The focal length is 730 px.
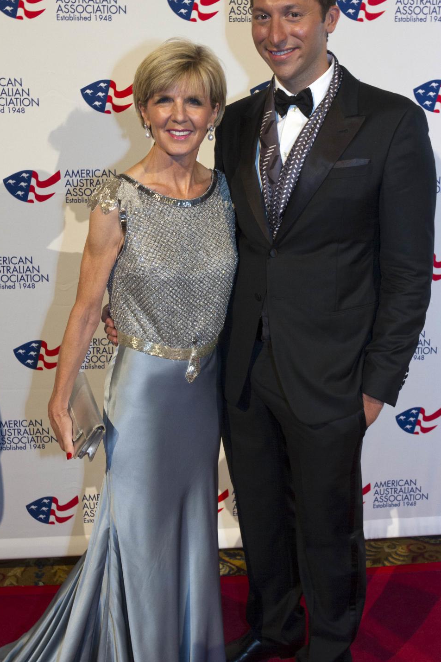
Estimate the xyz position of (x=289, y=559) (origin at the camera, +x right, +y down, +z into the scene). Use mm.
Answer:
(231, 766, 2454)

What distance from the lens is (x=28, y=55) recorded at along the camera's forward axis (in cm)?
274

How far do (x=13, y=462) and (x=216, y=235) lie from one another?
5.47 ft

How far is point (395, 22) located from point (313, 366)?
1.54 m

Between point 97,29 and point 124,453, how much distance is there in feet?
5.36

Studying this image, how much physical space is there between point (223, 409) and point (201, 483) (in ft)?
0.81

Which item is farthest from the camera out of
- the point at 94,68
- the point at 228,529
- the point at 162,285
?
the point at 228,529

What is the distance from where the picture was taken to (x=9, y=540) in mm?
3264

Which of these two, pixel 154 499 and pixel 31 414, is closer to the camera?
pixel 154 499

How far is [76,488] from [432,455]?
1.60m

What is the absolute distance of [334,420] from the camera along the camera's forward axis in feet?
6.82

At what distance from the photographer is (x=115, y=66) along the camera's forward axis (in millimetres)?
2774

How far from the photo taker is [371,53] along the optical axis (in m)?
2.81

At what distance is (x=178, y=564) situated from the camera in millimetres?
2181

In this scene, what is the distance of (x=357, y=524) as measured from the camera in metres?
2.26

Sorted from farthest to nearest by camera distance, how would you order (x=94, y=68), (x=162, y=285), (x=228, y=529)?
(x=228, y=529) → (x=94, y=68) → (x=162, y=285)

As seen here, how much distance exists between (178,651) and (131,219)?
1.31 metres

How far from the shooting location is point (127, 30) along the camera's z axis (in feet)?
8.98

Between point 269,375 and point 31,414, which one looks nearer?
point 269,375

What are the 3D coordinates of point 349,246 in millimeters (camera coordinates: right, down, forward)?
(358, -233, 1998)

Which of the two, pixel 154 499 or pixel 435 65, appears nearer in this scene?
pixel 154 499

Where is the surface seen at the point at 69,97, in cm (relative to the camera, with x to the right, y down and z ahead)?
(-58, -90, 279)

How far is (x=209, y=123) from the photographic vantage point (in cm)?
197
